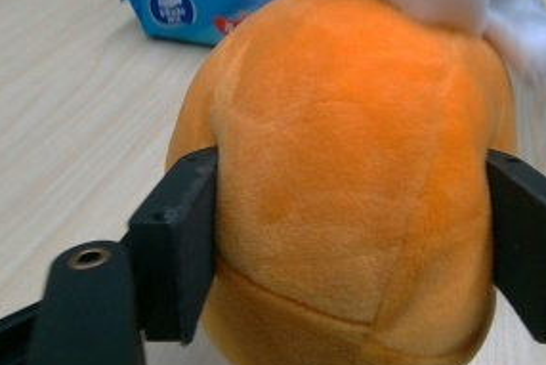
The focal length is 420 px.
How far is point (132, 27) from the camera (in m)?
0.322
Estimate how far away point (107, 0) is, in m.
0.352
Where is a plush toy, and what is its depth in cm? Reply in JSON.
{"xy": [350, 102], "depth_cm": 7.4}
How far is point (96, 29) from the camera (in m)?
0.320
